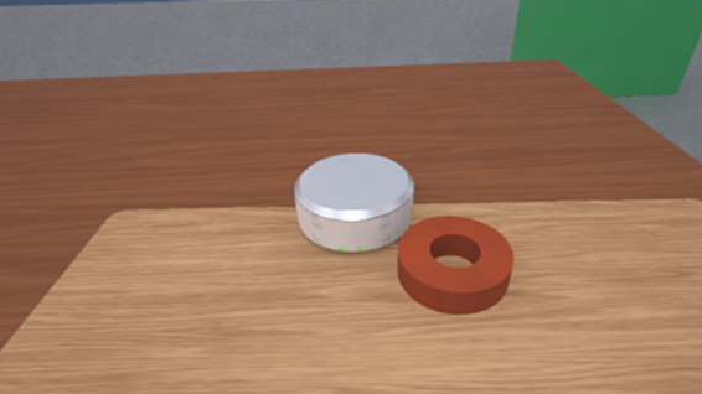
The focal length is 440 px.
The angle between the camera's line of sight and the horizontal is 34 deg.
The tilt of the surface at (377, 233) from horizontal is 90 deg.
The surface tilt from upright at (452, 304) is 0 deg.
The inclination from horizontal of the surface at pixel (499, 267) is 0 deg.
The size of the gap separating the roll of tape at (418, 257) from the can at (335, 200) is 9 mm.
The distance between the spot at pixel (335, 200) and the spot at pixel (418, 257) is 68 mm.
